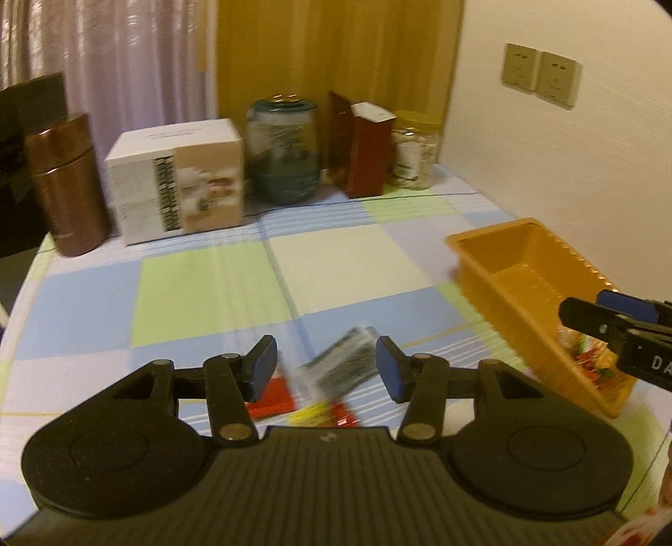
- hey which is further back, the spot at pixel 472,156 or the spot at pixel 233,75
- the spot at pixel 472,156
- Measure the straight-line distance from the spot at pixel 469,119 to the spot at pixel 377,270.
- 450 mm
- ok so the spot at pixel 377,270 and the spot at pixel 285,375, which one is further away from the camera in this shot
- the spot at pixel 377,270
